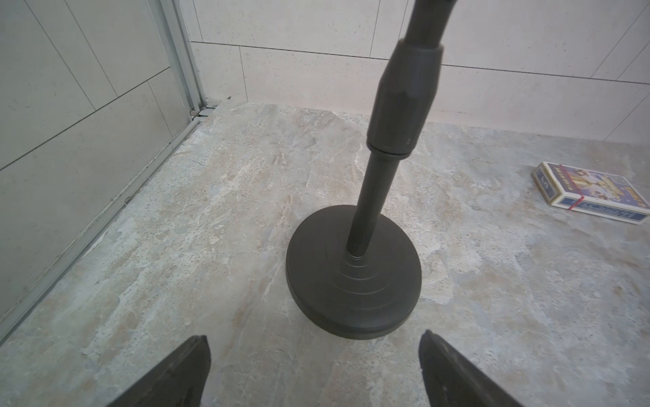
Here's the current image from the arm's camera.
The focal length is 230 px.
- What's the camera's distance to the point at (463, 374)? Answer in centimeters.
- 6.7 cm.
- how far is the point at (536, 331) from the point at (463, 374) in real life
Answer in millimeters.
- 159 mm.
